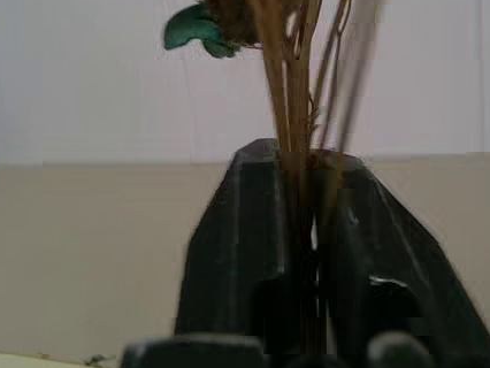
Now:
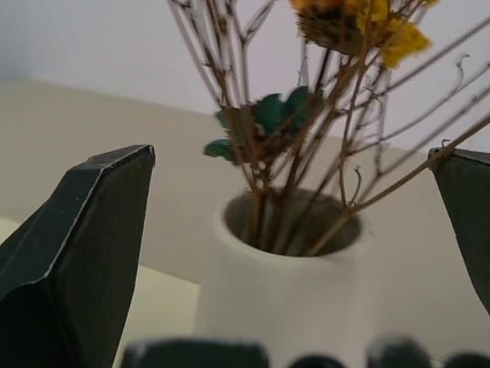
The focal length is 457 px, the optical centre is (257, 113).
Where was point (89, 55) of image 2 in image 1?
[56, 122]
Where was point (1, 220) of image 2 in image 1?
out of view
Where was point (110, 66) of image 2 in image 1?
[81, 128]
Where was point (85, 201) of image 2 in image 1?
on the gripper
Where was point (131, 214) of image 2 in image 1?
on the gripper
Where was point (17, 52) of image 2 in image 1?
out of view
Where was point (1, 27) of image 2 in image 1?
out of view
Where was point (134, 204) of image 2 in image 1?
on the gripper
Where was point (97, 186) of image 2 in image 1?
on the gripper
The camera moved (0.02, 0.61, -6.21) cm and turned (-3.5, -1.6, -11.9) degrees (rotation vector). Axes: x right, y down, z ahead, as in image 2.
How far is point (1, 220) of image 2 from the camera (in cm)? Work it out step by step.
Match in image 1: out of view, so can't triangulate
Depth ≈ 43.7 cm
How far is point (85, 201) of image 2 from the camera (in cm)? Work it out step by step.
Match in image 1: it moves with the camera, so can't triangulate
Depth ≈ 6.8 cm
